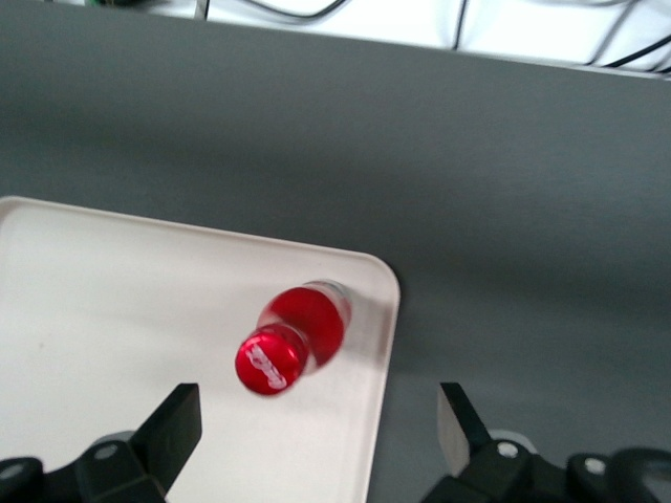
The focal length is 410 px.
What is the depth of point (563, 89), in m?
0.344
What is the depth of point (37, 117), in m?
0.365
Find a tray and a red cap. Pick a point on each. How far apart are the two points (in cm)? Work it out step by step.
Tray: at (122, 308), depth: about 35.6 cm
Red cap: at (271, 358), depth: about 19.6 cm
Gap across the image: about 16.0 cm
Depth gap = 35.6 - 19.6 = 16.0 cm
Straight-line distance = sqrt(gap across the image^2 + depth gap^2) = sqrt(16.0^2 + 16.0^2) = 22.6 cm
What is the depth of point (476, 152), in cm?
34.7
